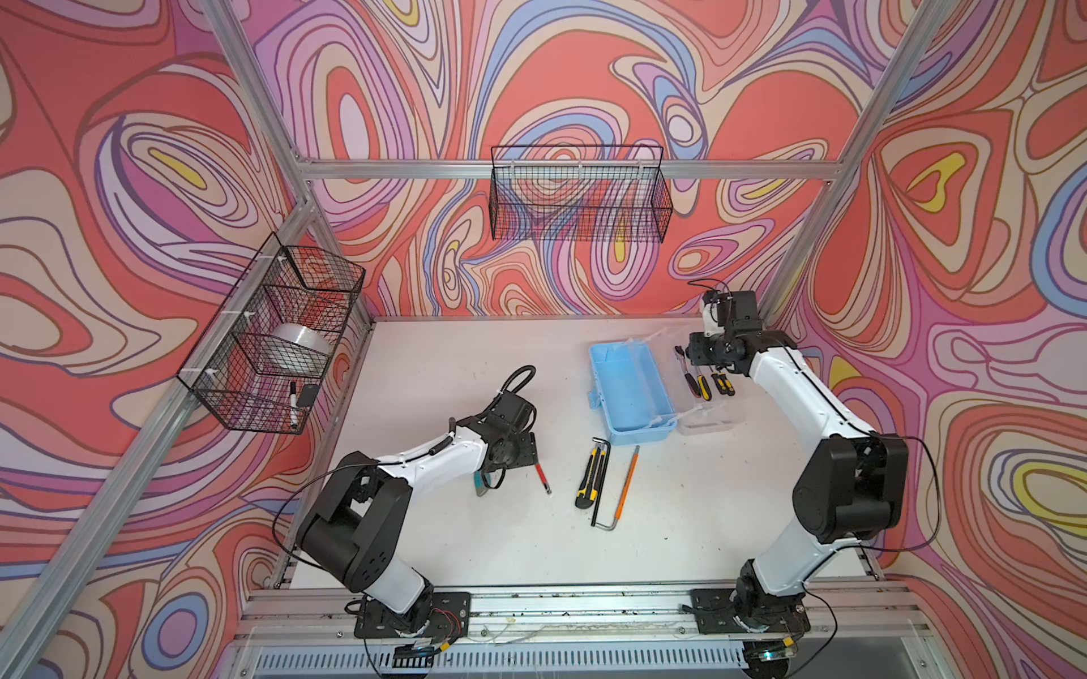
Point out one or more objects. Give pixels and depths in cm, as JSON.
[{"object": "blue plastic tool box", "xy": [633, 405], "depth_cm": 104.1}, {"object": "yellow black utility knife", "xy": [588, 491], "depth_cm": 88.8}, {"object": "black hex key", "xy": [607, 458], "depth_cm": 94.8}, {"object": "silver tape roll", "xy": [290, 336], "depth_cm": 74.9}, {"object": "aluminium front rail", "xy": [893, 626], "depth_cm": 75.3}]
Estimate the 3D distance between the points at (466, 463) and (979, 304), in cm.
82.6
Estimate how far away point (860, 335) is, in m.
0.89
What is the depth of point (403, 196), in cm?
98.4
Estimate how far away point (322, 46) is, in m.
0.76
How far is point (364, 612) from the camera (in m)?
0.74
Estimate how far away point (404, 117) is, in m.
0.86
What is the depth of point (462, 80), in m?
0.82
